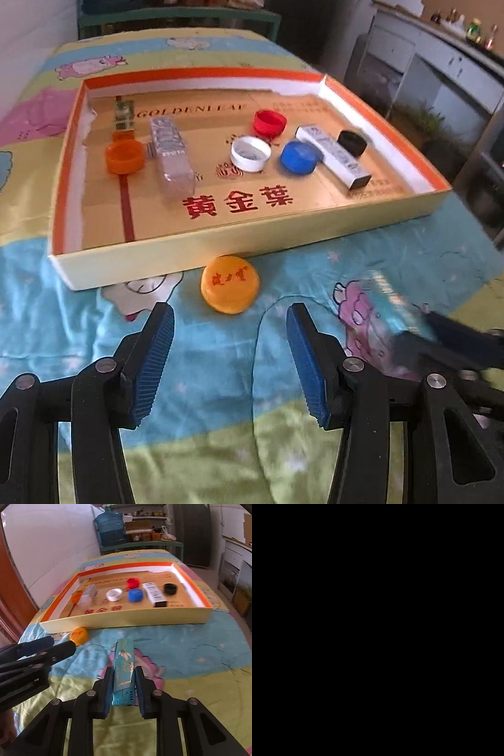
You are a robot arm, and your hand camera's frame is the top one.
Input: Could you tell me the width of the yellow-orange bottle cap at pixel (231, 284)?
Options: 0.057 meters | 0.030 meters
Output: 0.030 meters
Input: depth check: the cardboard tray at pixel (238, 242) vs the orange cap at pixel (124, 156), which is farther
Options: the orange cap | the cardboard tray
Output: the orange cap
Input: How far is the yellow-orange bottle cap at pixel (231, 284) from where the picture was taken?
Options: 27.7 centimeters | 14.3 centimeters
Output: 14.3 centimeters
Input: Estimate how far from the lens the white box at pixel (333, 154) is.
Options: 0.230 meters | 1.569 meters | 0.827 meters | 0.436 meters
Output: 0.230 meters
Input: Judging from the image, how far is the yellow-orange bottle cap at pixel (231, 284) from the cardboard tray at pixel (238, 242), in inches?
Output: 0.9 inches
